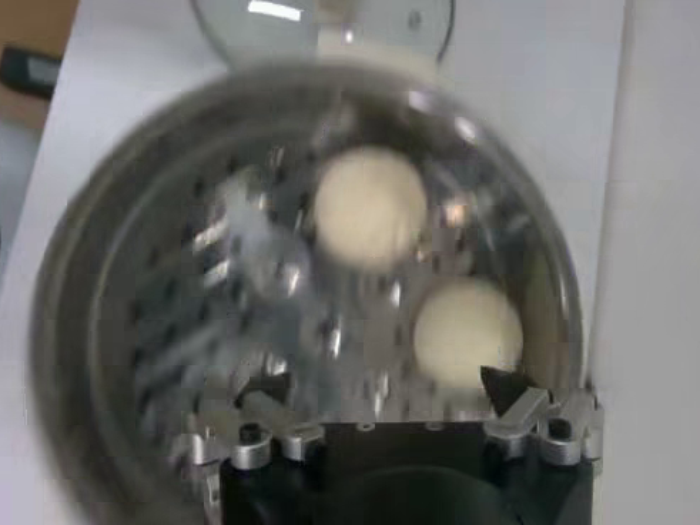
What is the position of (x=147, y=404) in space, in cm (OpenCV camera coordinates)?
(-12.4, 8.7, 29.0)

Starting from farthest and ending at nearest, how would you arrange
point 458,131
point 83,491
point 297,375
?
1. point 297,375
2. point 458,131
3. point 83,491

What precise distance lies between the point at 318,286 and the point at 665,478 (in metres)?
0.442

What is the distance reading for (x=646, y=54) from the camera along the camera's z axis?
21.97 inches

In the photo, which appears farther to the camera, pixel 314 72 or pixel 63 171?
pixel 63 171

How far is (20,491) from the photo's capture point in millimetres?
403

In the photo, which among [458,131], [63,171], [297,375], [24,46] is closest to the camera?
[458,131]

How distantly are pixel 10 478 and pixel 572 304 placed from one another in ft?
1.536

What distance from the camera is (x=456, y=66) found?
1.719ft

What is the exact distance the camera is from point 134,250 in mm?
298

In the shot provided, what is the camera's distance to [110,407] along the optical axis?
281 millimetres

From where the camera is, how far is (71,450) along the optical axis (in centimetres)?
22.3

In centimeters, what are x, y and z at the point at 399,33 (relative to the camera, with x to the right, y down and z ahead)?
(5.5, -24.9, 51.4)

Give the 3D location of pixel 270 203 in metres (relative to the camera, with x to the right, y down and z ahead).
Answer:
(-0.053, -0.040, 0.320)

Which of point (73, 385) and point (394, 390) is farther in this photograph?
point (394, 390)

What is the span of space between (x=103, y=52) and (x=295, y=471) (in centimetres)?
46.1

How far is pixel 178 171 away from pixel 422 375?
0.211 m

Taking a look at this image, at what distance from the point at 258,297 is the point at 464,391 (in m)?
0.149

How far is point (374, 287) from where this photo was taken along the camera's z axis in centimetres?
32.5

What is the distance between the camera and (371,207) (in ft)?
0.936

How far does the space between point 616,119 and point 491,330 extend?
41.7 cm

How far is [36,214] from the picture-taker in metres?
0.430
